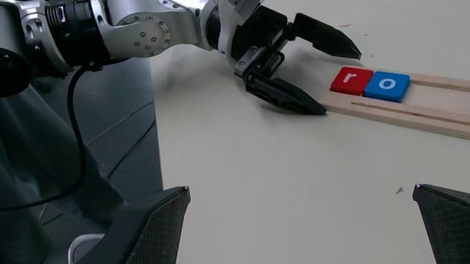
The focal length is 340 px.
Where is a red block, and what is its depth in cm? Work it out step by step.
Position in the image: (351, 81)
Edge pixels: (336, 78), (368, 83)
Size in pixels = √((368 − 336)² + (83 − 78)²) = 32 px
Actual size ≈ 3.0 cm
Distance = focal length × actual size / size in pixels = 340 × 3.0 / 32 = 31.9 cm
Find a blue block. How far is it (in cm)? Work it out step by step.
Position in the image: (386, 85)
Edge pixels: (369, 83), (406, 89)
Size in pixels = √((406 − 369)² + (89 − 83)²) = 37 px
Actual size ≈ 3.2 cm
Distance = focal length × actual size / size in pixels = 340 × 3.2 / 37 = 29.4 cm
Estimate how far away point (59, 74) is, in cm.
34.7
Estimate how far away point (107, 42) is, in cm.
33.5
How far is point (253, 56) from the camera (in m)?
0.314
